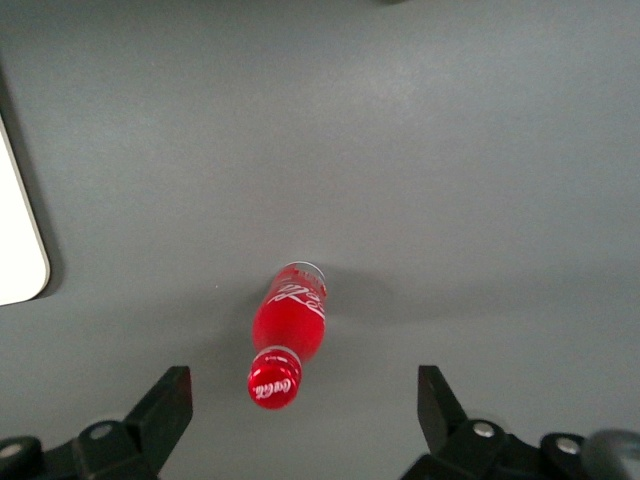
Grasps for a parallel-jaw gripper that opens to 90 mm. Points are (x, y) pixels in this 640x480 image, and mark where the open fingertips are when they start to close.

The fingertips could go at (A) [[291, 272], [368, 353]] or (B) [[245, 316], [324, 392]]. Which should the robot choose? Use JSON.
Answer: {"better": "B", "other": "misses"}

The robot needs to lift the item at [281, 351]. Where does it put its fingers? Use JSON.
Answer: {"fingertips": [[238, 341], [322, 360]]}

